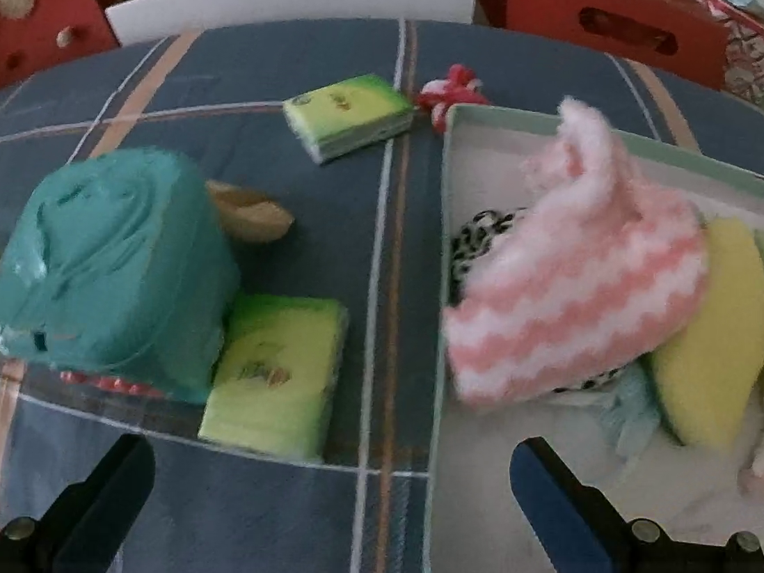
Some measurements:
1. With x counting up from the image's left edge, would assigning the teal pack at (117,276)'s x to the green tissue pack at (280,363) by mistake give an x that is too large or too small?
a. too large
b. too small
b. too small
2. A tight bounding box around the green tissue pack at (280,363) must grow to also include the teal pack at (117,276). Which side edge has to be pushed outward, the right or left one?
a. left
b. right
a. left
